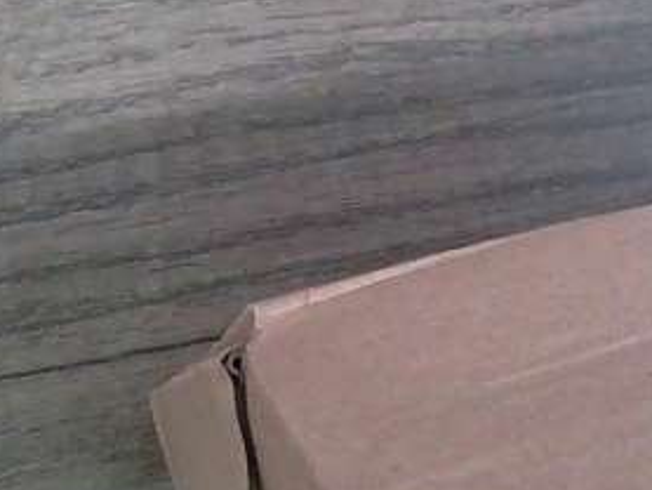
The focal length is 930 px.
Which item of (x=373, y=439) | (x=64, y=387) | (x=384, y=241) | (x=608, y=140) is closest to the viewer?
(x=373, y=439)

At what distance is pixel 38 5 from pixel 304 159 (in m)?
0.068

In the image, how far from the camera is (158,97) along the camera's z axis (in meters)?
0.208

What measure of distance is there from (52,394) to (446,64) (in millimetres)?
122

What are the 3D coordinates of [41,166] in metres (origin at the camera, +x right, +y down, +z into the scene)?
(-0.061, -0.017, 0.198)

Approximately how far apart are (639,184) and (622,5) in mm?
50

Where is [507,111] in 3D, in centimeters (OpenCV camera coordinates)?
(4.6, -3.3, 23.3)

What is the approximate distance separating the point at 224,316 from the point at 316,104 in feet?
0.180

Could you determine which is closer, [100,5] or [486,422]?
[486,422]

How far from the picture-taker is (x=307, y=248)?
212 millimetres

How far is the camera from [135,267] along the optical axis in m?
0.200

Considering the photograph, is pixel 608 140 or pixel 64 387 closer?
pixel 64 387

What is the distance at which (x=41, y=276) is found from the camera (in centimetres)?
19.4

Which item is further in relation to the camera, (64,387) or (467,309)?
(64,387)

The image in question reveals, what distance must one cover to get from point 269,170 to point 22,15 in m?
0.064

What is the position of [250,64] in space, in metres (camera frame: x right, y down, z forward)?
(-0.018, -0.042, 0.216)

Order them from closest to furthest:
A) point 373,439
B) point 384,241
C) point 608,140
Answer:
point 373,439 < point 384,241 < point 608,140

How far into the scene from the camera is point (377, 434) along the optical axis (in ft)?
0.315

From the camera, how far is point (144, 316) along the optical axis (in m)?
0.199

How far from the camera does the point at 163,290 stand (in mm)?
200

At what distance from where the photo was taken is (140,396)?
0.195m

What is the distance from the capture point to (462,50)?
0.233 m
